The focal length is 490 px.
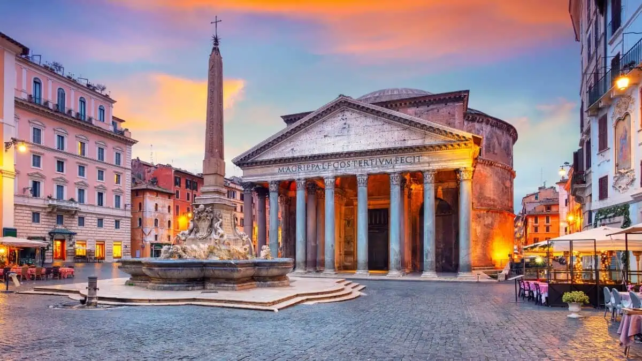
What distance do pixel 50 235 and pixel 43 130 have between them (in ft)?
26.7

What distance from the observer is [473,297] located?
18062 mm

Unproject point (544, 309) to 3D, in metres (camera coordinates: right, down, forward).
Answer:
(6.46, 3.72, 14.15)

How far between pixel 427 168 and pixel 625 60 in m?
12.8

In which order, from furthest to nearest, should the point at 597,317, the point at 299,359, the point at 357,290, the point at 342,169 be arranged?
the point at 342,169, the point at 357,290, the point at 597,317, the point at 299,359

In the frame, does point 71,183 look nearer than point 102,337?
No

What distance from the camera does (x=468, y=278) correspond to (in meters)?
27.7

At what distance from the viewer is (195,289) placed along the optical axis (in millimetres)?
15188

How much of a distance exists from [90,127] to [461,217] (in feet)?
104

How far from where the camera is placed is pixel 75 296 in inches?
605

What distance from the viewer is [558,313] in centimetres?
1334

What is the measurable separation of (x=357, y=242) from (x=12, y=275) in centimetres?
1934

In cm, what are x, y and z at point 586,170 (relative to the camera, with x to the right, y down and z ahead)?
(1383, -53, 2556)

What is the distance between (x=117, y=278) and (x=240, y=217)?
5019cm

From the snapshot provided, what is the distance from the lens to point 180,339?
877cm

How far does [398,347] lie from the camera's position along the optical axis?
27.7 ft

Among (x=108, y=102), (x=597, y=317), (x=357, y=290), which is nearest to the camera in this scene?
(x=597, y=317)

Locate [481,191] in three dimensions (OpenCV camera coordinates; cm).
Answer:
(1297, 91, 3953)

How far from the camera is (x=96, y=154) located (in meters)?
43.4

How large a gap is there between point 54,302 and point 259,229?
2208 centimetres

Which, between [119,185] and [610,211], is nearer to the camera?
[610,211]

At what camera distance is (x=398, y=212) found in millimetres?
29875

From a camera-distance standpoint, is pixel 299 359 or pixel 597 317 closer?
pixel 299 359
